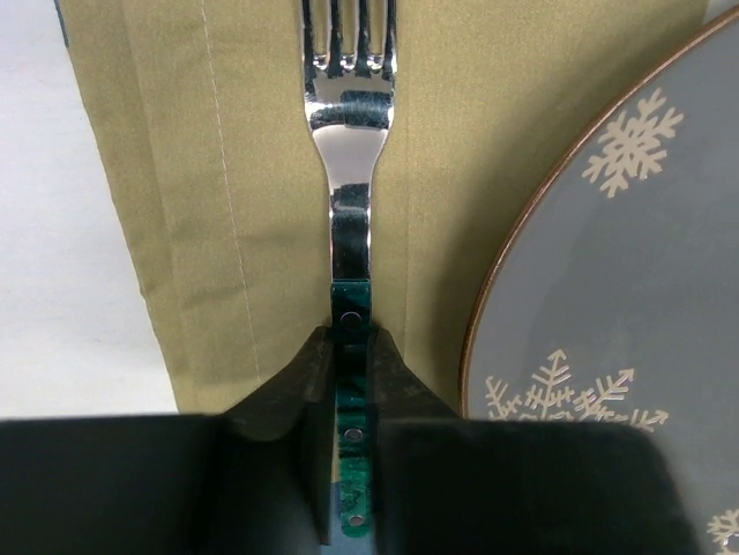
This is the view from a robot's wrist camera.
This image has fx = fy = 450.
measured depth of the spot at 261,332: 15 cm.
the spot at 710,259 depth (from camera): 13 cm.
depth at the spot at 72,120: 12 cm.
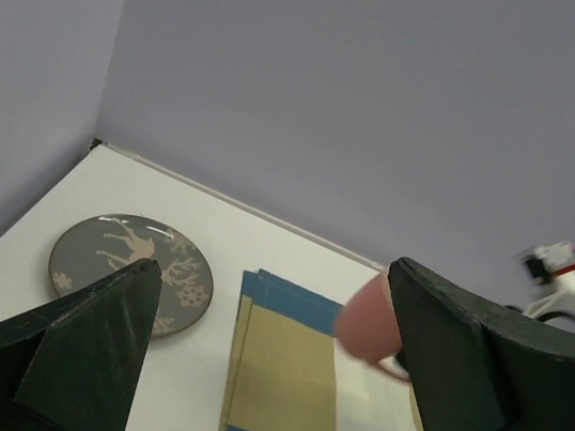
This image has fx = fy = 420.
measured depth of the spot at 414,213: 83 cm.
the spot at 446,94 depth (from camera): 69 cm.
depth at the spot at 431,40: 65 cm.
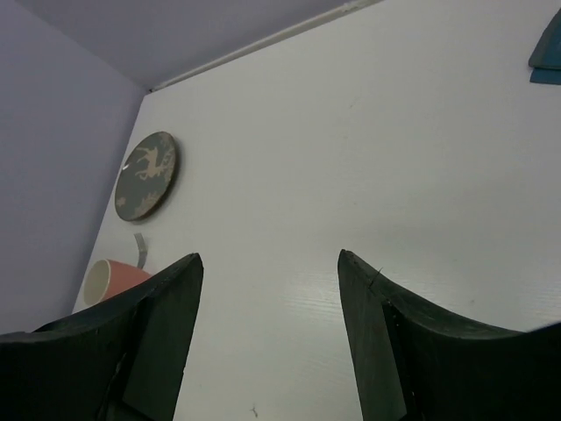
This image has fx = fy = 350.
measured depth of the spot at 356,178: 46 cm.
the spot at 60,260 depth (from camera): 80 cm.
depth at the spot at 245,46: 74 cm.
